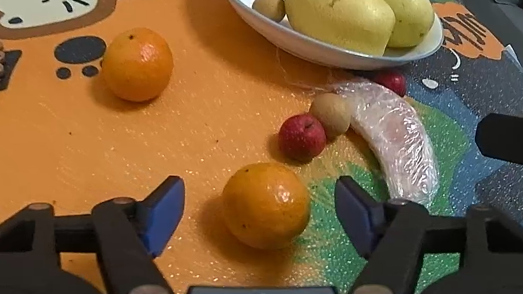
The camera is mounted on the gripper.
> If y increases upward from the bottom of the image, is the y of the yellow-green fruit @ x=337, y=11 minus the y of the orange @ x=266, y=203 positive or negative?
positive
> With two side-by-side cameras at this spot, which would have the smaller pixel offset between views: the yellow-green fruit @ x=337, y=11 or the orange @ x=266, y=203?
the yellow-green fruit
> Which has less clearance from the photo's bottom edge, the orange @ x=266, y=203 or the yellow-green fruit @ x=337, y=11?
the orange
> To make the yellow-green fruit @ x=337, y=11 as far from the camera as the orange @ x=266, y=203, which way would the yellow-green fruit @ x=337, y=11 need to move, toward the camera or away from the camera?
toward the camera
